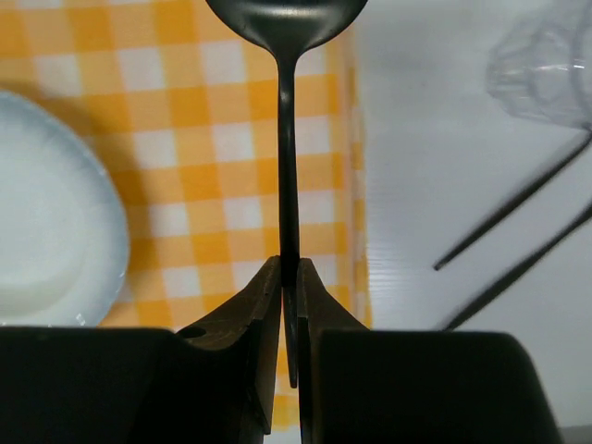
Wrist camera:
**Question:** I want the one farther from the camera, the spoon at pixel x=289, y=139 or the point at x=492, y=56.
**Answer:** Probably the point at x=492, y=56.

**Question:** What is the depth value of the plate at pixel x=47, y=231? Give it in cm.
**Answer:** Roughly 25.2 cm.

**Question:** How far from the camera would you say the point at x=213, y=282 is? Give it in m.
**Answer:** I'd say 0.277 m.

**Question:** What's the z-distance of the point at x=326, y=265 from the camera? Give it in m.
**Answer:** 0.277 m from the camera.

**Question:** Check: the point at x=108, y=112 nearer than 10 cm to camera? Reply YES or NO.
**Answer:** NO

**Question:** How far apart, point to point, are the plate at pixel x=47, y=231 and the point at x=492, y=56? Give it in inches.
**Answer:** approx 13.1 in

